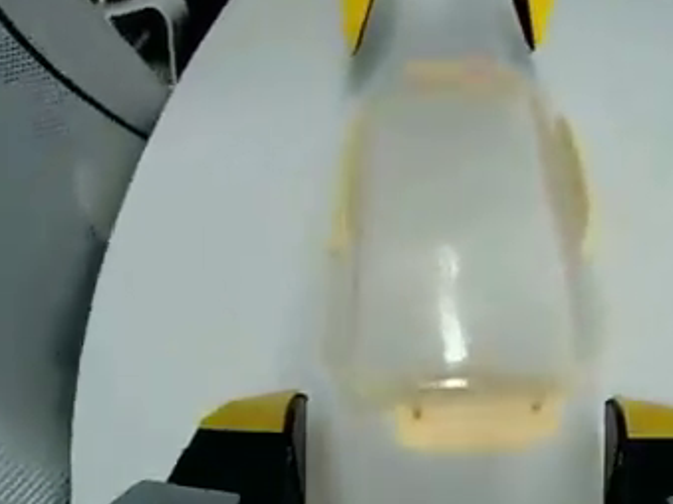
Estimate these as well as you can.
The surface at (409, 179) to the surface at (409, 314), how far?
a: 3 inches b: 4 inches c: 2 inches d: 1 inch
a: 3 inches
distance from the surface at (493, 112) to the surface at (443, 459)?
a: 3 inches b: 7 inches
b: 7 inches
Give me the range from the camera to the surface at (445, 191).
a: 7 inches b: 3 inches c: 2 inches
a: 7 inches
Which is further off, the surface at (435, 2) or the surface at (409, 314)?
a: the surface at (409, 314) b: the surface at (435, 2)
b: the surface at (435, 2)
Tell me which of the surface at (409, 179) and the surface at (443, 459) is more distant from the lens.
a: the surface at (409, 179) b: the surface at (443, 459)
a: the surface at (409, 179)
